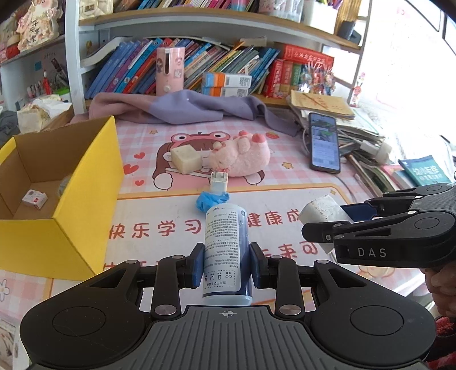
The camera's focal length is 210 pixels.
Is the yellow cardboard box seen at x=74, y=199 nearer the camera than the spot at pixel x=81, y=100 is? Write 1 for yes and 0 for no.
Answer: 1
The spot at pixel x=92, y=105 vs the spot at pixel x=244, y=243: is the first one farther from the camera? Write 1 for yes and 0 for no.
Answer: 1
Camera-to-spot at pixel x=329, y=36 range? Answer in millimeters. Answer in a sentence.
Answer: The picture puts the spot at pixel x=329, y=36 at a depth of 474 mm.
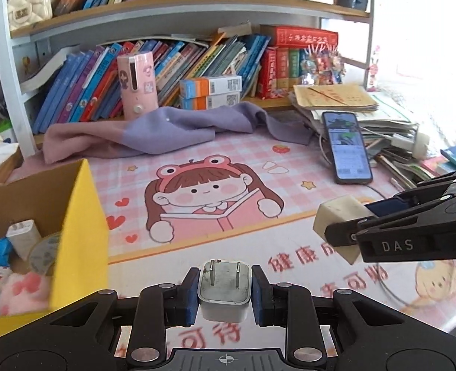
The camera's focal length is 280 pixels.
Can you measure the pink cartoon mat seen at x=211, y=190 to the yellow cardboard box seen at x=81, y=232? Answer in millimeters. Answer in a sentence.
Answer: Going straight from the pink cartoon mat seen at x=211, y=190 to the yellow cardboard box seen at x=81, y=232 covers 238 mm.
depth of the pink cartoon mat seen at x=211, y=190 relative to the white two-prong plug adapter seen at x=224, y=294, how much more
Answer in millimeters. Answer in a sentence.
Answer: The depth gap between the white two-prong plug adapter seen at x=224, y=294 and the farther pink cartoon mat seen at x=211, y=190 is 324 mm.
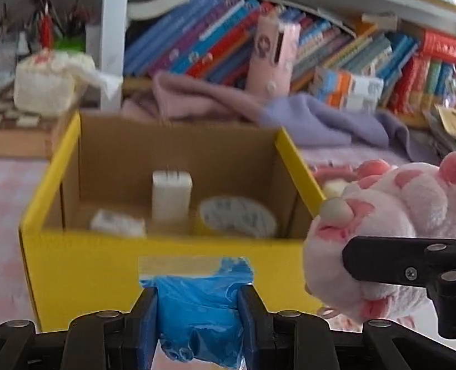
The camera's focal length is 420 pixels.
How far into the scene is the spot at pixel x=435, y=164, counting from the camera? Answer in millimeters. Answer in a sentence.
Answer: The camera sees the spot at pixel x=435, y=164 at a depth of 769 mm.
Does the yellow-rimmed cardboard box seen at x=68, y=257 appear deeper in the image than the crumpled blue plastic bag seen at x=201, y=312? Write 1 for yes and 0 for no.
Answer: 1
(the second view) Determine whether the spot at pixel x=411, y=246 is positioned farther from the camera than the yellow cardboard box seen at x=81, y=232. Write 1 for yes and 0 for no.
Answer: 0
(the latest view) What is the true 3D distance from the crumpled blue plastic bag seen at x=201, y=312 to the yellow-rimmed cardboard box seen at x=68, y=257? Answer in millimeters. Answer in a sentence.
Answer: The actual distance between the crumpled blue plastic bag seen at x=201, y=312 and the yellow-rimmed cardboard box seen at x=68, y=257 is close to 178 mm.
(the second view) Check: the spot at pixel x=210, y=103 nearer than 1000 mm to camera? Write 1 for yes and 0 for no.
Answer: 1
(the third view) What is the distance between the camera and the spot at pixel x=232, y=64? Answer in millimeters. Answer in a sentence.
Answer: The spot at pixel x=232, y=64 sits 813 mm from the camera.
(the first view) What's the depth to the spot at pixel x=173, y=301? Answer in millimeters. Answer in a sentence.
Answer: The spot at pixel x=173, y=301 has a depth from the camera of 65 mm.
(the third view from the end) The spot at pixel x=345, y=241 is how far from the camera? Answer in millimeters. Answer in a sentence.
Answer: The scene depth at the spot at pixel x=345, y=241 is 118 mm.
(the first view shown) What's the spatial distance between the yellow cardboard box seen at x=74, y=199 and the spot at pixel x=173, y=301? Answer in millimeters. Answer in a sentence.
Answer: The distance separating the yellow cardboard box seen at x=74, y=199 and the spot at pixel x=173, y=301 is roughly 167 mm.
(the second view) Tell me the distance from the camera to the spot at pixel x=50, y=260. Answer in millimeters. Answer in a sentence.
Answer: Measured from the camera, the spot at pixel x=50, y=260 is 264 mm away.
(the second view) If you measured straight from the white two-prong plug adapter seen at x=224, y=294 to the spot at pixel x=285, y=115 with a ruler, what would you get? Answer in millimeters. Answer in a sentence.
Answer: Measured point to point, the white two-prong plug adapter seen at x=224, y=294 and the spot at pixel x=285, y=115 are 651 mm apart.
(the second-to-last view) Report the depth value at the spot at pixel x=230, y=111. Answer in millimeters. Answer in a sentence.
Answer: The scene depth at the spot at pixel x=230, y=111 is 610 mm.
